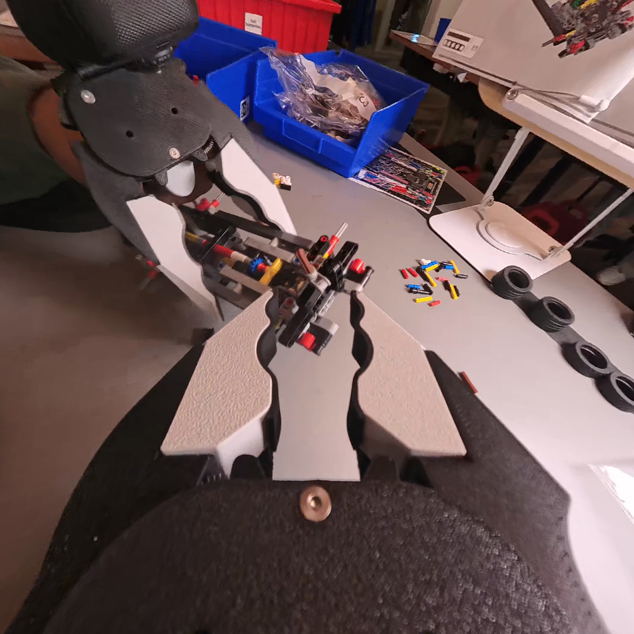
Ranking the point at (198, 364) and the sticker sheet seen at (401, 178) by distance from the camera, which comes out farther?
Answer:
the sticker sheet seen at (401, 178)
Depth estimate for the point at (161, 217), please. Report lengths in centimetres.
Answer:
roughly 17.2 cm
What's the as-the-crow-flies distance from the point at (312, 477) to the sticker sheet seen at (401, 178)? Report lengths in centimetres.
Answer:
roughly 51.7 cm
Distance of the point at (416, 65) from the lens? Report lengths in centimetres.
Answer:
roughly 173.8 cm
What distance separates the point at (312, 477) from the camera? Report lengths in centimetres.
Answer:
roughly 20.0 cm
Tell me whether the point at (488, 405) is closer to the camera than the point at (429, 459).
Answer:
no
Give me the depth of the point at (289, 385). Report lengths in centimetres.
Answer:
roughly 23.7 cm
